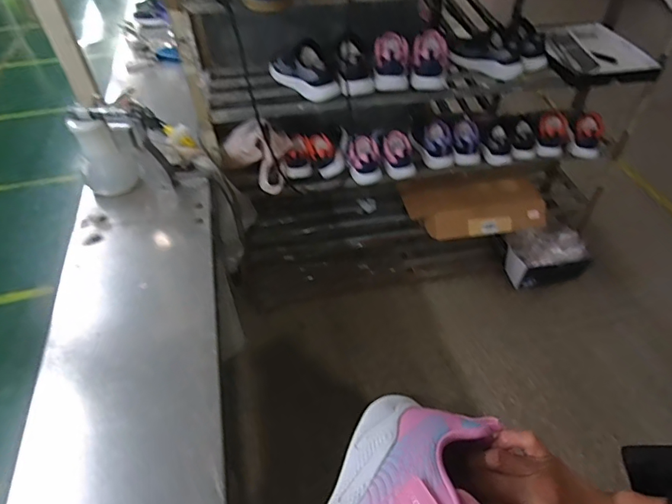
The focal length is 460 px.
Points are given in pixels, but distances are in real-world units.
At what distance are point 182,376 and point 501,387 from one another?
3.462 feet

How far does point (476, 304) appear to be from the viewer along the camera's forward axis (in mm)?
1589

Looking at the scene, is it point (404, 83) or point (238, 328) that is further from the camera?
point (238, 328)

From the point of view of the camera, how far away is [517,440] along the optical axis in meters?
0.348

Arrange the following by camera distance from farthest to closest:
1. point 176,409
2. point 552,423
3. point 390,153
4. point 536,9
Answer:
point 536,9 → point 552,423 → point 390,153 → point 176,409

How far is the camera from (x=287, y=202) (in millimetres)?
1528

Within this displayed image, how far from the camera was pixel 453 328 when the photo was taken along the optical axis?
1.542 metres

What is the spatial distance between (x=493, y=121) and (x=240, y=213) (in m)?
0.742

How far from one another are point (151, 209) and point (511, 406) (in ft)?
3.760

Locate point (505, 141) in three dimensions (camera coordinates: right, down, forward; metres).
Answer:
(0.470, -0.305, 1.237)

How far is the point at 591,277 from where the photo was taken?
1.636 m

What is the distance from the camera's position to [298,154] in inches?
48.19

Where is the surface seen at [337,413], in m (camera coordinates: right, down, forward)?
(0.008, 0.490, 1.414)

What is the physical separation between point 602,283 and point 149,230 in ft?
5.007

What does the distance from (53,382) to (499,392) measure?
118.5cm

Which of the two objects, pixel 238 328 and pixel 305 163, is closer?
pixel 305 163

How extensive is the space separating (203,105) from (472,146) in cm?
70.6

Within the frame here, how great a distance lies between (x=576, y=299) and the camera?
151.2 cm

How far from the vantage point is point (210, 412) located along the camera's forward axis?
67.8 centimetres

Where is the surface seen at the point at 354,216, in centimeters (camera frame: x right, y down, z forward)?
(6.6, -12.3, 156.9)

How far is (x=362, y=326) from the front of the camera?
5.075 feet

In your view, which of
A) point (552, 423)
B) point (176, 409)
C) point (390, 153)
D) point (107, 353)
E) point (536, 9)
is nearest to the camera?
point (176, 409)

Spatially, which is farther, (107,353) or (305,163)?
(305,163)
